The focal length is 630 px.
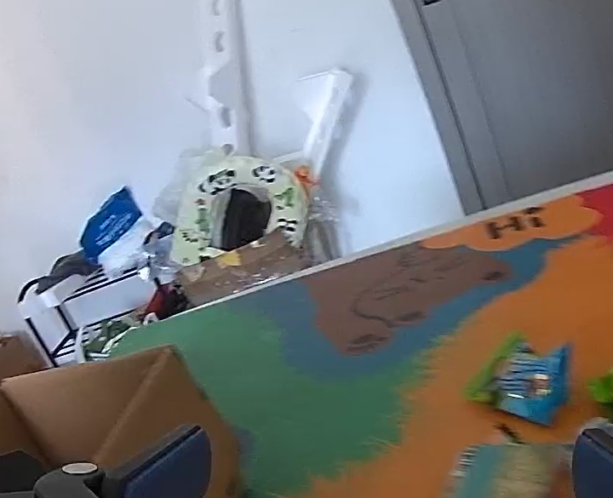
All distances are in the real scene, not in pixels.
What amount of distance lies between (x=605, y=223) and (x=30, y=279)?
2.360 meters

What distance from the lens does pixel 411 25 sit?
1815 millimetres

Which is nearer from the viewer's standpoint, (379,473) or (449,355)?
(379,473)

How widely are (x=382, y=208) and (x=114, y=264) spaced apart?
3.012ft

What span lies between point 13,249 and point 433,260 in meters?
2.227

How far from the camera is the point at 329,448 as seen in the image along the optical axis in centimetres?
36.3

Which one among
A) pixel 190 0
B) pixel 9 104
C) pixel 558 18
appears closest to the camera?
pixel 558 18

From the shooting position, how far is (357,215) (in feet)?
6.807

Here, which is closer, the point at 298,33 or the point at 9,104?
the point at 298,33

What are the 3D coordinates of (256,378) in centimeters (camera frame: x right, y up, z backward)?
(-3.9, -9.8, -48.0)

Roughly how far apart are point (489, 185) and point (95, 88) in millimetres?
1353

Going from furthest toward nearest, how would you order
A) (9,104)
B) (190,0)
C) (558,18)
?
(9,104), (190,0), (558,18)

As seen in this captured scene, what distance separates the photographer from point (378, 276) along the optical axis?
558 millimetres

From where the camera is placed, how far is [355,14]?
72.01 inches

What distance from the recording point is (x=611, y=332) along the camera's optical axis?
13.74 inches

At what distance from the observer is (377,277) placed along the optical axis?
1.838ft

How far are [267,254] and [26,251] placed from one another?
1.134 meters

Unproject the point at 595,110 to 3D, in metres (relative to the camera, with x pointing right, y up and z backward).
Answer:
(0.894, 0.447, -1.821)

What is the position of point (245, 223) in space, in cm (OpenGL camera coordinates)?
(-17.7, 7.4, -184.5)

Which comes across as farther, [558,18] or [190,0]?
[190,0]

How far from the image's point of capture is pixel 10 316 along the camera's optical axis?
8.193 ft

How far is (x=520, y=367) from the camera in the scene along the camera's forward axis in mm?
318

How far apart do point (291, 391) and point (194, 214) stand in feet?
4.506
